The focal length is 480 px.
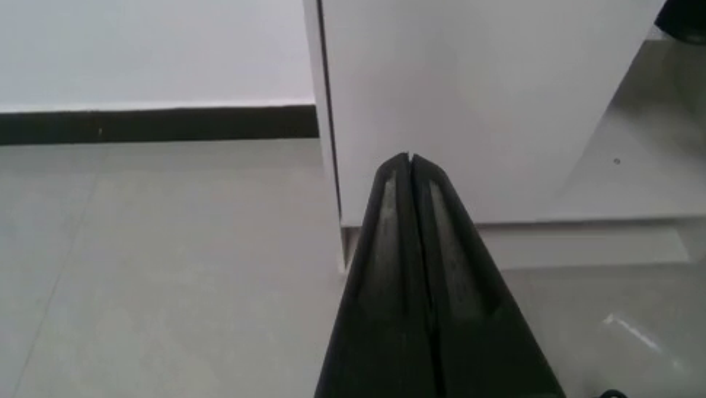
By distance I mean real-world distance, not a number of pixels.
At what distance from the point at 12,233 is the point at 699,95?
2.749 ft

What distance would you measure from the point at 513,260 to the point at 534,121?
0.848 ft

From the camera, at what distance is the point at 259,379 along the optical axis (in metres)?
0.516

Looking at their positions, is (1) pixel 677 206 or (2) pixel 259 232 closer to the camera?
(1) pixel 677 206

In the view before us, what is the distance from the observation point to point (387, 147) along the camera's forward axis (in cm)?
38.6

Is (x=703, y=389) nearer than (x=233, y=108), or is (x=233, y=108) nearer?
(x=703, y=389)

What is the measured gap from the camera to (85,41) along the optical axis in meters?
0.561

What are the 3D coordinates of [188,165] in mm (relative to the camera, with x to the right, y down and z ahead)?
(-224, -46, 659)

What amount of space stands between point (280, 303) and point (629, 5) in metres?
0.445

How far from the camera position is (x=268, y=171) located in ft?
2.137

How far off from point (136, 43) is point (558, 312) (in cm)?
58.5

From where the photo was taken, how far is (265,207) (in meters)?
0.624

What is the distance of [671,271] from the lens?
0.570 m

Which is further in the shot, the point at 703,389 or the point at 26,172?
the point at 26,172

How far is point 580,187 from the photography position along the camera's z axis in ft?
1.581

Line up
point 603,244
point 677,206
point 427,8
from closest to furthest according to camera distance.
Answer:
point 427,8 < point 677,206 < point 603,244

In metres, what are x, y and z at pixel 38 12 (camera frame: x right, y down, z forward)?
(-0.347, -0.206, 0.533)

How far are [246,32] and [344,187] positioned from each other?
0.816 ft

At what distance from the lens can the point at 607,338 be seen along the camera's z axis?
53.1cm

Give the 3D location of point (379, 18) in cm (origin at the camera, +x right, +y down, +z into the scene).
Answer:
(1.6, -11.0, 28.9)

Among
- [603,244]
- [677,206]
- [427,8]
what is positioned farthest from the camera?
[603,244]

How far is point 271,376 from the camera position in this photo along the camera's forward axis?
20.37 inches

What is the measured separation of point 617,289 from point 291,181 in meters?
0.429
